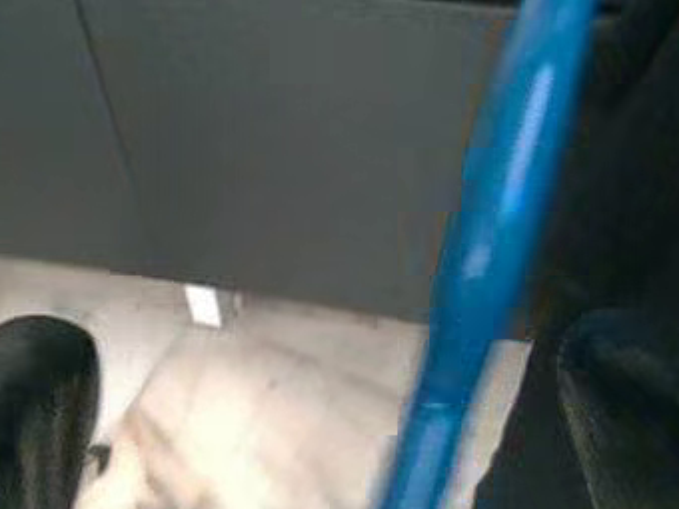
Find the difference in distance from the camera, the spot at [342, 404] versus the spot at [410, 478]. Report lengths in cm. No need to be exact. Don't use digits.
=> seventy-nine centimetres
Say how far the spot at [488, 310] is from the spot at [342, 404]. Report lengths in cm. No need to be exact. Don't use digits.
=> eighty-two centimetres
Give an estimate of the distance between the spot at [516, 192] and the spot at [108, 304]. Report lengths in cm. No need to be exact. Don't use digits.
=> ninety-three centimetres
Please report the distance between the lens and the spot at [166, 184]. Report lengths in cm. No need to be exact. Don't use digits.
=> sixty-two centimetres
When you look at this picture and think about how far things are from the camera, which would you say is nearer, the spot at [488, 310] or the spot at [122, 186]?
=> the spot at [488, 310]
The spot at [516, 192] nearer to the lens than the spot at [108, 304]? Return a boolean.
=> true
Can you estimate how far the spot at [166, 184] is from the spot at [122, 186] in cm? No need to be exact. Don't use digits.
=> four centimetres
